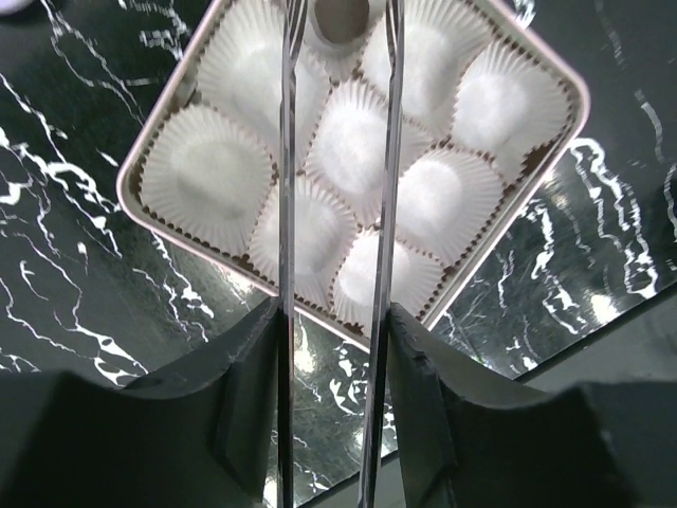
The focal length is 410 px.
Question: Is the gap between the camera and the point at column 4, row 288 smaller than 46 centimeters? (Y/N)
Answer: Y

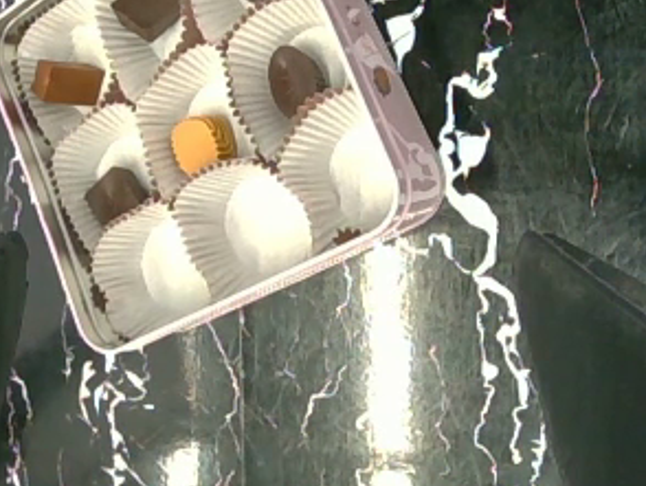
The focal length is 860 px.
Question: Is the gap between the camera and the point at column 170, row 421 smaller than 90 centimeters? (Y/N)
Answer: Y

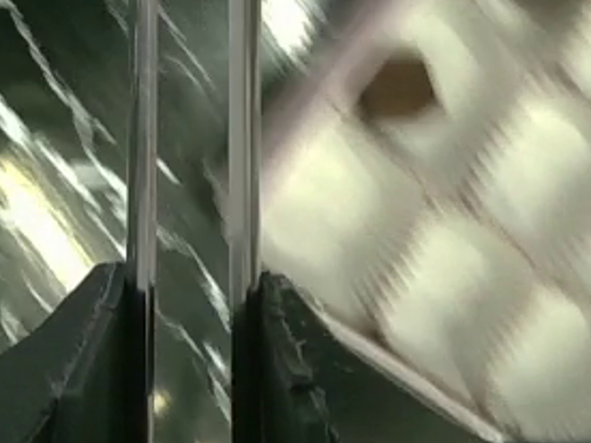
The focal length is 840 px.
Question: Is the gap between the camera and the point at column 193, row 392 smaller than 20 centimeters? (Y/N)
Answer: N

